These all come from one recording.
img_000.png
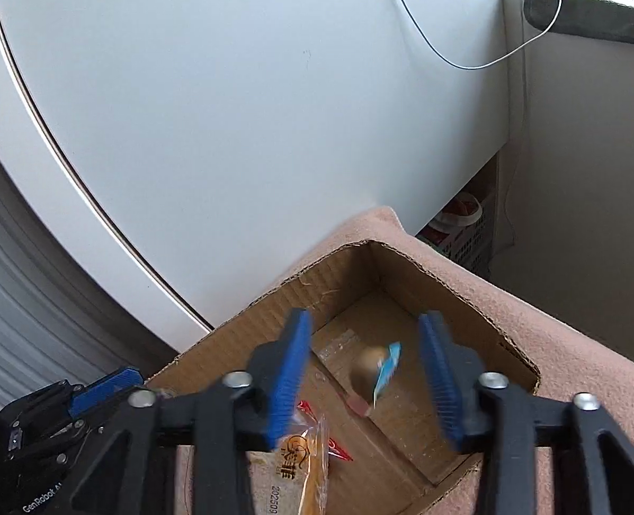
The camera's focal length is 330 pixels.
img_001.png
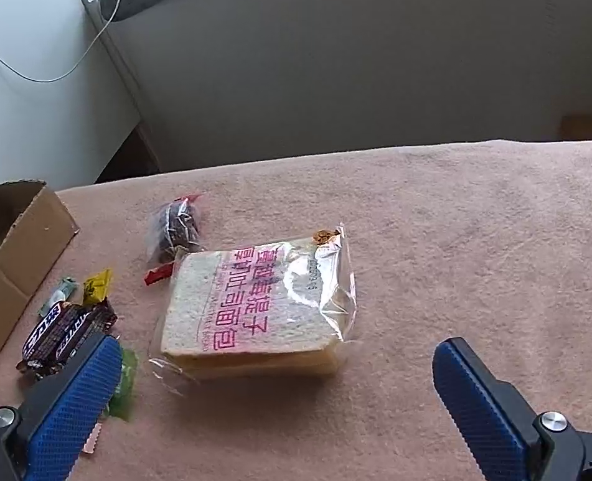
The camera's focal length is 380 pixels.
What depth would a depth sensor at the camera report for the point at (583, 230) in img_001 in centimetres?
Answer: 21.0cm
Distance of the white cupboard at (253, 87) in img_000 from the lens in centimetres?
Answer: 23.5cm
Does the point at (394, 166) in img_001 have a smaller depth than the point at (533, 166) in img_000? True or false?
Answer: True
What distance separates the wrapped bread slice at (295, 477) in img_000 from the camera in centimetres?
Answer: 13.6cm
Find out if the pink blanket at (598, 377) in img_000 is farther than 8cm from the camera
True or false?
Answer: True
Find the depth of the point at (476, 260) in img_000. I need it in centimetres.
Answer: 78.1cm
